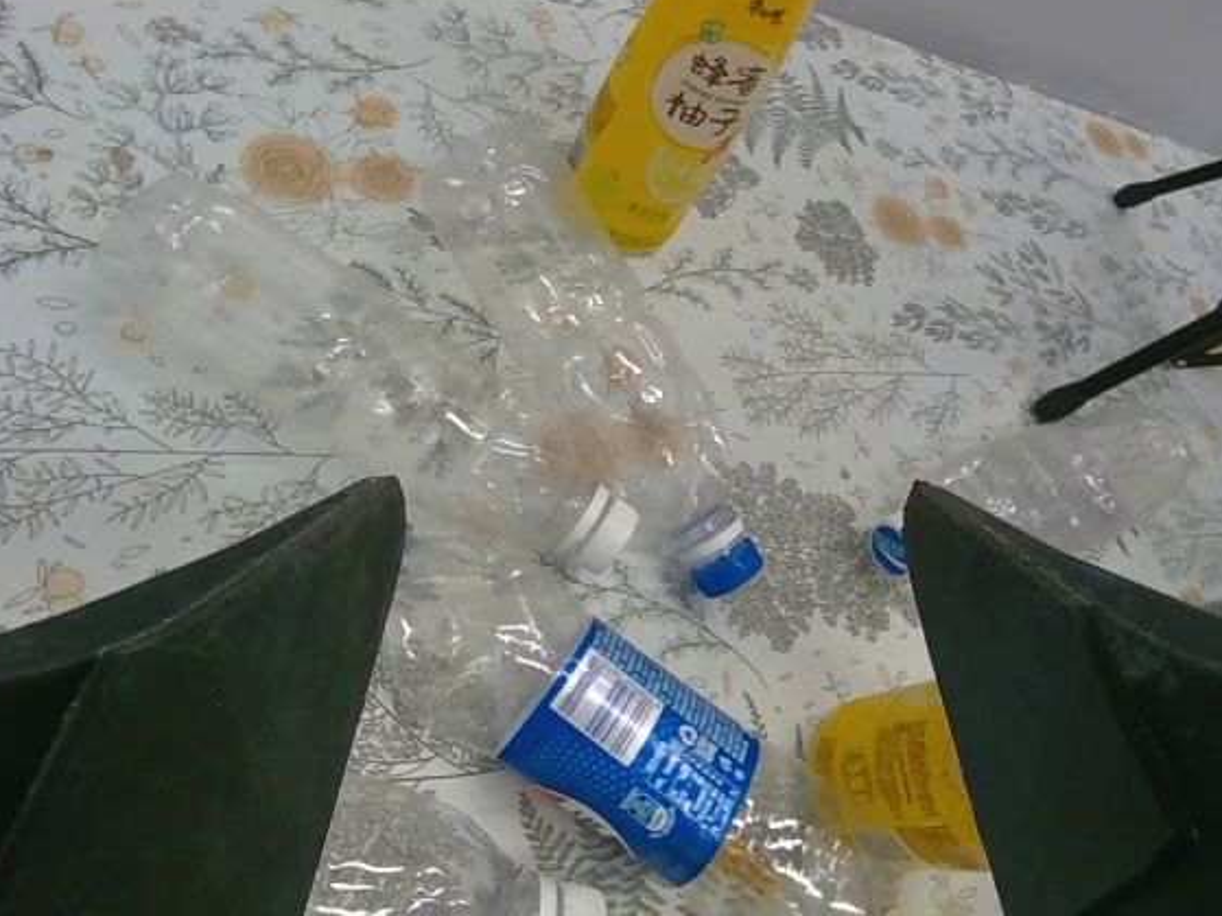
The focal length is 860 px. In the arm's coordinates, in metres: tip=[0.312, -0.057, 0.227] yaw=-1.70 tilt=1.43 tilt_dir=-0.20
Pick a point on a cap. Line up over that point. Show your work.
Cap: at (735, 567)
Where the gripper would land: (438, 701)
Offset right in the picture ≈ 0.112 m
Offset up in the picture ≈ 0.062 m
Picture right, in the arm's axes = (cos(yaw), sin(yaw)) = (cos(-1.70), sin(-1.70)) = (-0.129, -0.992)
Picture up, in the arm's axes = (-sin(yaw), cos(yaw)) = (0.992, -0.129)
Move = offset right × picture right + offset up × picture up = 0.112 × (-0.129, -0.992) + 0.062 × (0.992, -0.129) = (0.047, -0.119) m
New position = tip + move = (0.312, -0.057) + (0.047, -0.119) = (0.359, -0.176) m
Length of the move = √(0.047² + (-0.119)²) = 0.128 m
Already lined up (within 0.02 m)? 0.128 ≥ 0.02, so no
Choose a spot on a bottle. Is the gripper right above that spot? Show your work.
Bottle: at (702, 57)
Where the gripper would land: (438, 701)
Offset right in the picture ≈ 0.049 m
Offset up in the picture ≈ 0.228 m
Picture right, in the arm's axes = (cos(yaw), sin(yaw)) = (cos(-1.70), sin(-1.70)) = (-0.129, -0.992)
Picture up, in the arm's axes = (-sin(yaw), cos(yaw)) = (0.992, -0.129)
Move = offset right × picture right + offset up × picture up = 0.049 × (-0.129, -0.992) + 0.228 × (0.992, -0.129) = (0.220, -0.078) m
New position = tip + move = (0.312, -0.057) + (0.220, -0.078) = (0.532, -0.135) m
Length of the move = √(0.220² + (-0.078)²) = 0.233 m
Lined up (within 0.02 m)? 0.233 ≥ 0.02, so no
